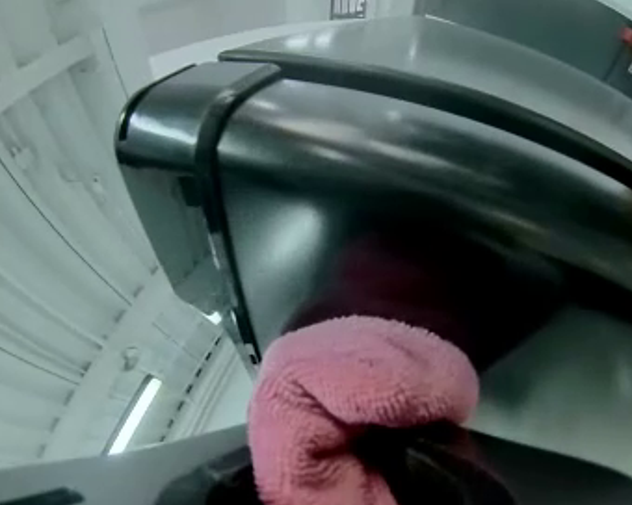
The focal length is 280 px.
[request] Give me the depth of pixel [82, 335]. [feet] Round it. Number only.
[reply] 6
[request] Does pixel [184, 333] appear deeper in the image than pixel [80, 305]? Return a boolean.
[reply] True
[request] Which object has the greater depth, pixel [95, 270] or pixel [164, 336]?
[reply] pixel [164, 336]
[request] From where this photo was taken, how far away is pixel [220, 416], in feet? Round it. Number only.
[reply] 10
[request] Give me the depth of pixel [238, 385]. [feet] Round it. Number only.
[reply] 10
